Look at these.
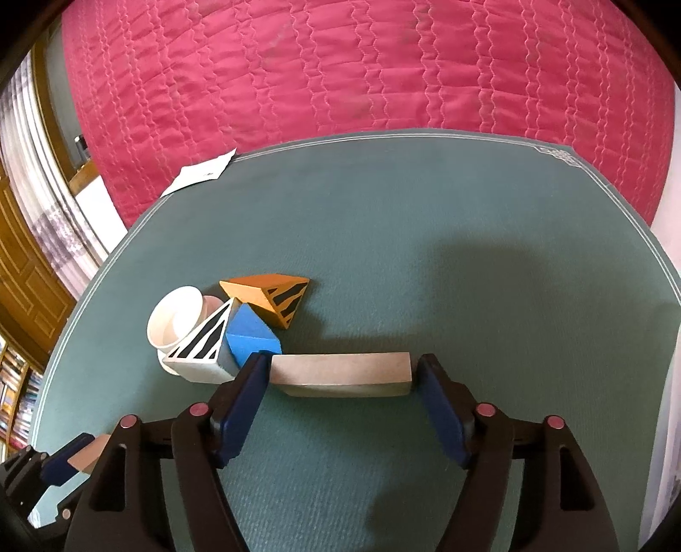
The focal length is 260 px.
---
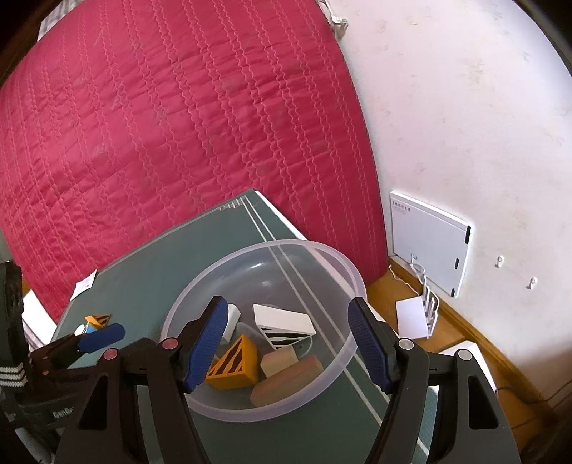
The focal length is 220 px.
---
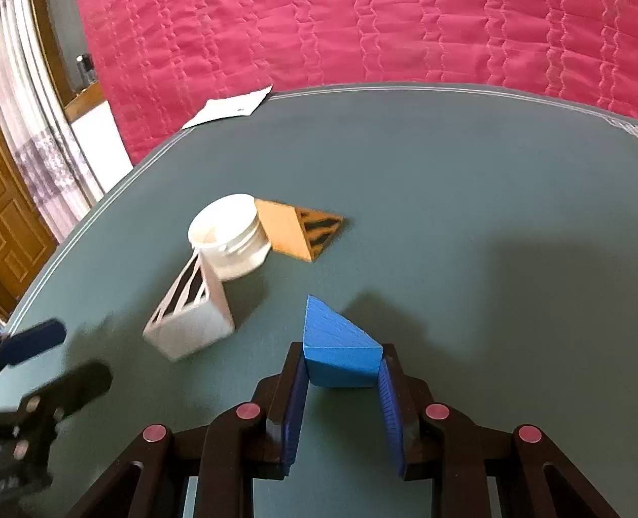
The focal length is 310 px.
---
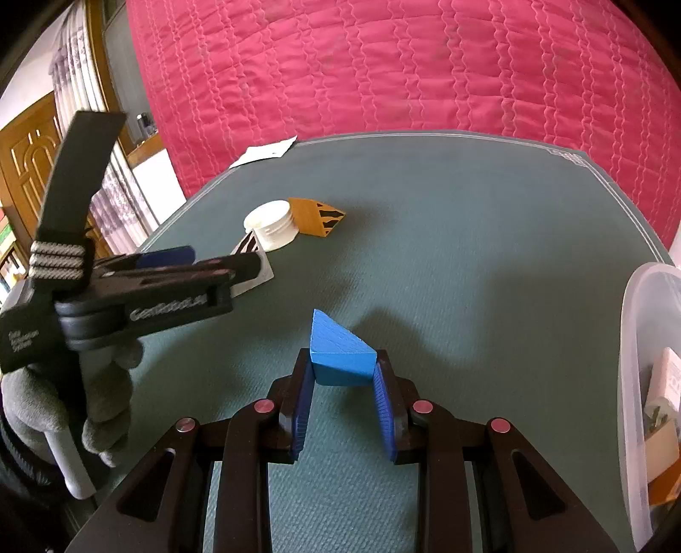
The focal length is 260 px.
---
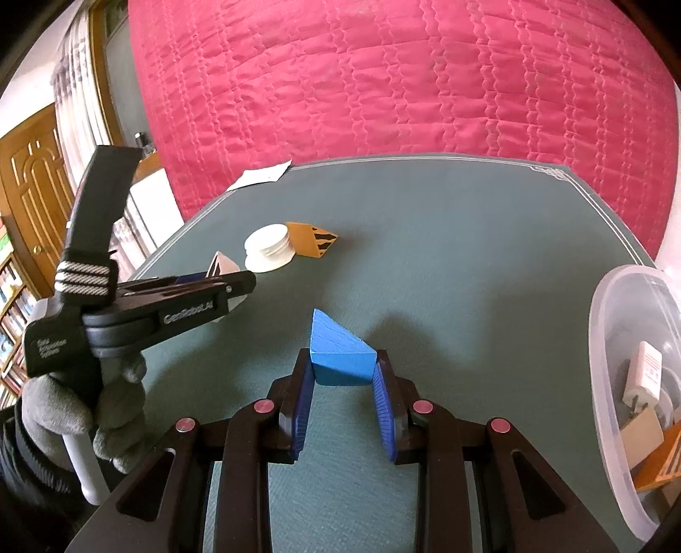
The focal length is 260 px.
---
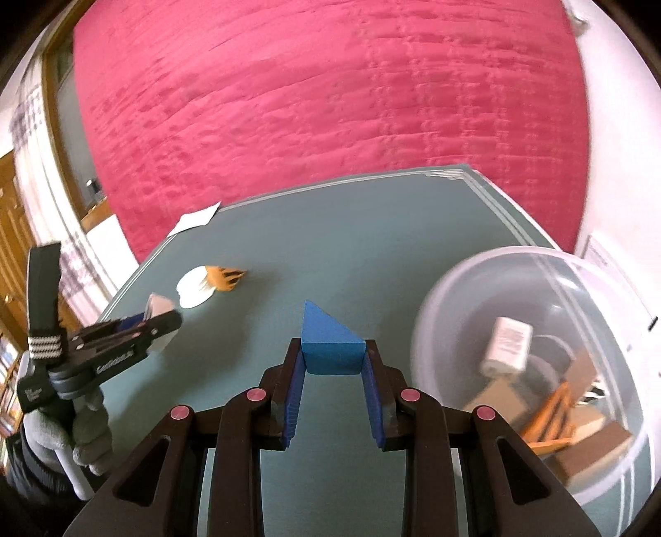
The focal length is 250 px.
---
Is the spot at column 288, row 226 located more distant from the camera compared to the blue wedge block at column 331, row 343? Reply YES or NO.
YES
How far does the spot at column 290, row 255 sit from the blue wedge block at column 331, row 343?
25 centimeters
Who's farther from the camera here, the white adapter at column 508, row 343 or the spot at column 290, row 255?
the spot at column 290, row 255
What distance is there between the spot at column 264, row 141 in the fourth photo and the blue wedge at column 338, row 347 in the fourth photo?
66 centimeters
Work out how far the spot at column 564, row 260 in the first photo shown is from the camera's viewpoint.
15 centimeters
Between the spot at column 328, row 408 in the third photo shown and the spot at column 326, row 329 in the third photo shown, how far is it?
4 centimeters
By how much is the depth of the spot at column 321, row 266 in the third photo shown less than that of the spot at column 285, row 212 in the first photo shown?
6 centimeters
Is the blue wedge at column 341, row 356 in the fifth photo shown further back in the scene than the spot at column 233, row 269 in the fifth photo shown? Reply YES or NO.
NO
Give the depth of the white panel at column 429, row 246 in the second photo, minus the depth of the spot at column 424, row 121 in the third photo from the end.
29 centimeters
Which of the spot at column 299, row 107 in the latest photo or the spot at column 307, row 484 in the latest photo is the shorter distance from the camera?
the spot at column 307, row 484 in the latest photo
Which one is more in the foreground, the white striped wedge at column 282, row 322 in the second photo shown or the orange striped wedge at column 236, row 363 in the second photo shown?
the orange striped wedge
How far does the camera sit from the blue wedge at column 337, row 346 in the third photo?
11 centimeters
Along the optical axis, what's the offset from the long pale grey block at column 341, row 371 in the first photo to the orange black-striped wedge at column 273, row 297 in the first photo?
3 centimeters
